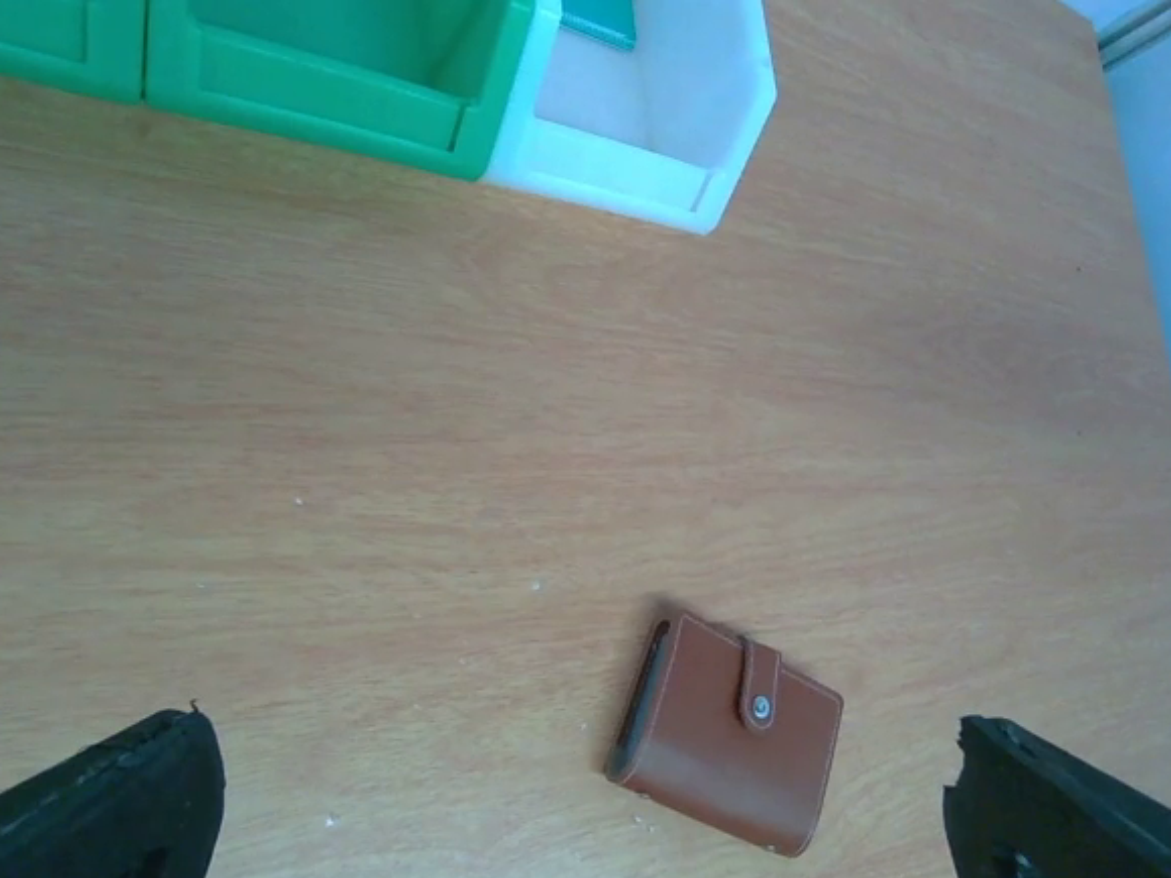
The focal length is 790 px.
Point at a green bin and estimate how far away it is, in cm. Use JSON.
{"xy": [338, 95], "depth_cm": 27.8}
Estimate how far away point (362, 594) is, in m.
0.288
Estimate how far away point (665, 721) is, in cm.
32.2
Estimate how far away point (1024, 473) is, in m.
0.530
